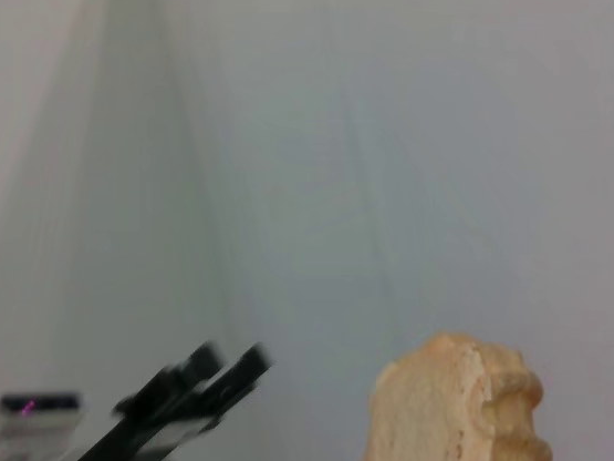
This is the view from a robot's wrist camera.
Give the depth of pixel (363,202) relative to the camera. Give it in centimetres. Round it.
45 centimetres.
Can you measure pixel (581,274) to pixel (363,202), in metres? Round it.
0.15 metres.
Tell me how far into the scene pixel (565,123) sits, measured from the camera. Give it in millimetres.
344 millimetres.
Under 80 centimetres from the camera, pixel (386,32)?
Yes.
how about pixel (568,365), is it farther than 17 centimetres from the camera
Yes.
